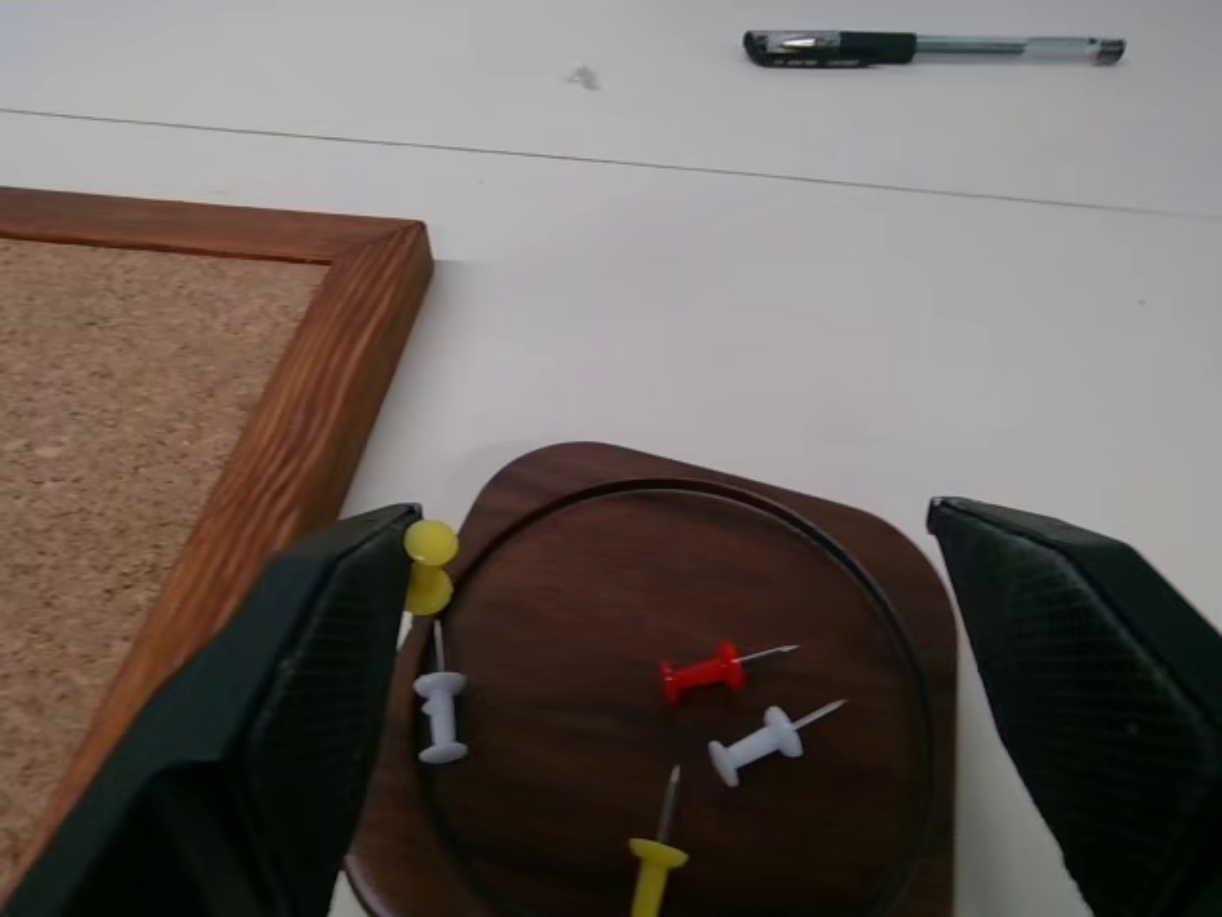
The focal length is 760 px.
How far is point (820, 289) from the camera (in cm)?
20.3
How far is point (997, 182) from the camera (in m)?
0.240
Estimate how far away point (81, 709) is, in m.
0.119
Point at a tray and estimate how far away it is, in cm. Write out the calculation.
Position in the image: (571, 526)
Edge pixels: (651, 455), (651, 837)
Span in pixels = 837 - 455 = 382 px
True span ≈ 7.0 cm
Distance from the camera = focal length · true span / span in pixels = 760 · 7.0 / 382 = 13.9 cm
